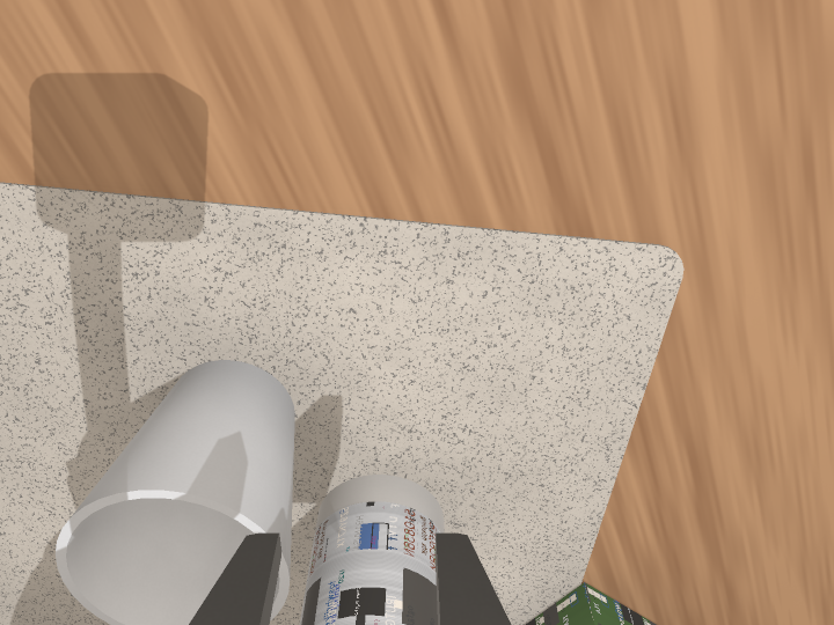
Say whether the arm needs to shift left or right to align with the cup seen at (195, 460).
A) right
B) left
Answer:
B
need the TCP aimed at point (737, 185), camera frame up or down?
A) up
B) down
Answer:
A
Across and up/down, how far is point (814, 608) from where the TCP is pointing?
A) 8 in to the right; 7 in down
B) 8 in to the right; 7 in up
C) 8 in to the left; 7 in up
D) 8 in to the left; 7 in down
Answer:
A
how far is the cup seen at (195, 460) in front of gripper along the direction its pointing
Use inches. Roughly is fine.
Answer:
2 in
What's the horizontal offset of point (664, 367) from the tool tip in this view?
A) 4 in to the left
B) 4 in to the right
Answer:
B
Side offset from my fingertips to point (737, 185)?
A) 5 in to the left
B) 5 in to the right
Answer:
B
